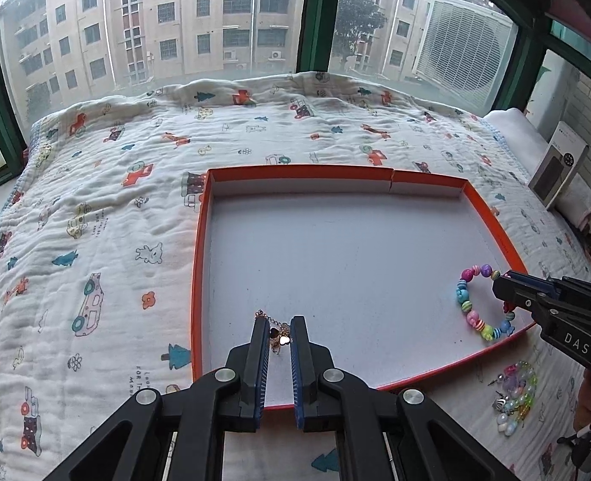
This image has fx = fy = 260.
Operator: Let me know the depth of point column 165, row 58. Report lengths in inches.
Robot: 12.3
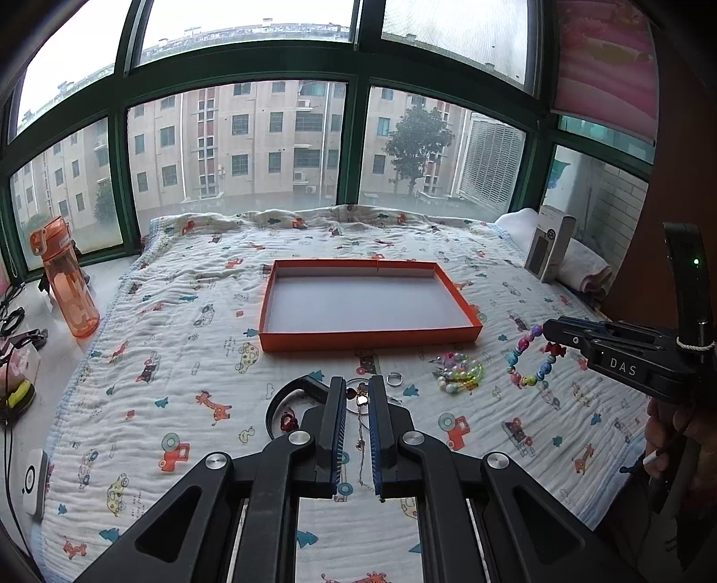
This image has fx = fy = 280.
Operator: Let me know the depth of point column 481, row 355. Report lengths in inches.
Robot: 14.1
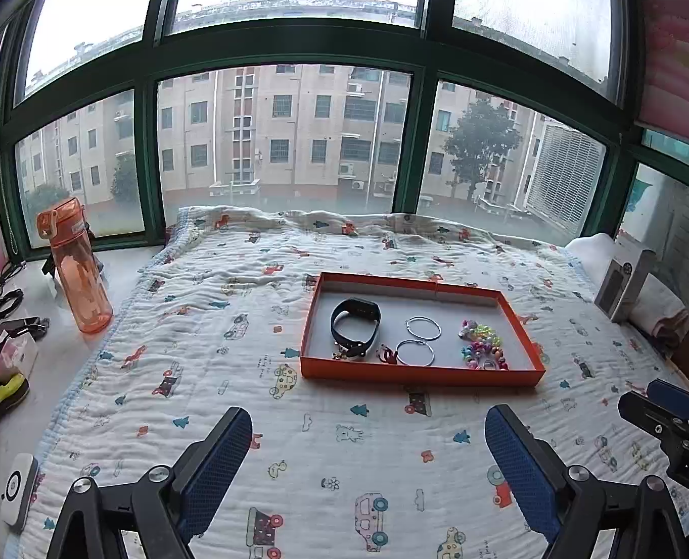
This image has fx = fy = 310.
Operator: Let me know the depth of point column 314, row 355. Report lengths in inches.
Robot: 14.3
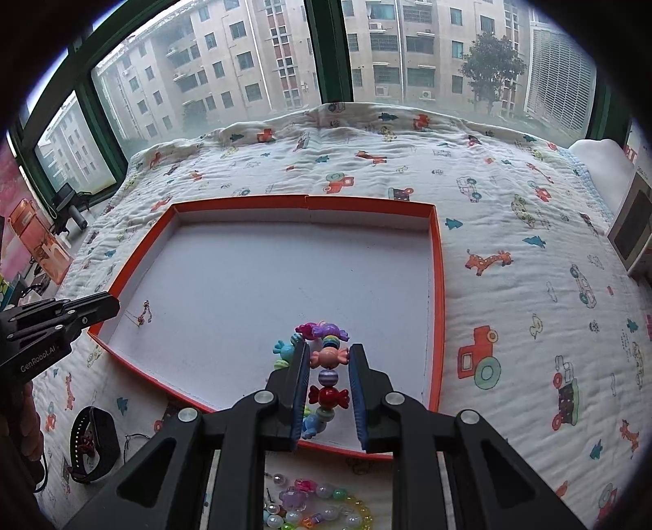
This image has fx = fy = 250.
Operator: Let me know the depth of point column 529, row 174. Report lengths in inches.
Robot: 10.0
